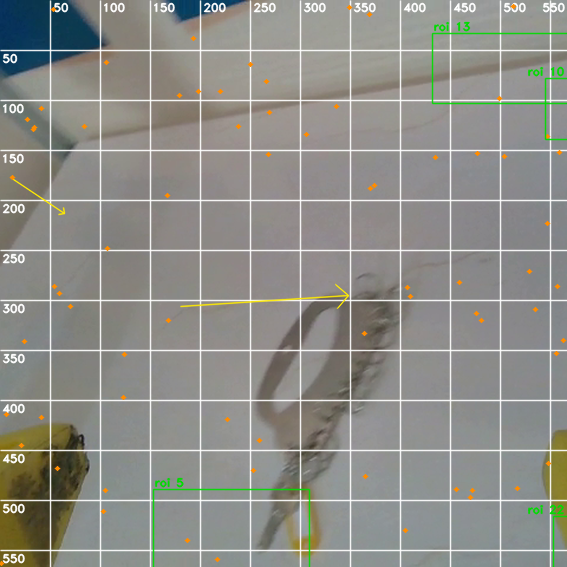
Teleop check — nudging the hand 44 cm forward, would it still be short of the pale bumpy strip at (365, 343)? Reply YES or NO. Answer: NO
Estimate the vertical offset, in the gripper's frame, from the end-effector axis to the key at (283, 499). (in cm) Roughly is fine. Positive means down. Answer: 22
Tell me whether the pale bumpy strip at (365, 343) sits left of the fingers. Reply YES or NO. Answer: NO
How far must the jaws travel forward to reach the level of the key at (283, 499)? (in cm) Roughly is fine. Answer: 17
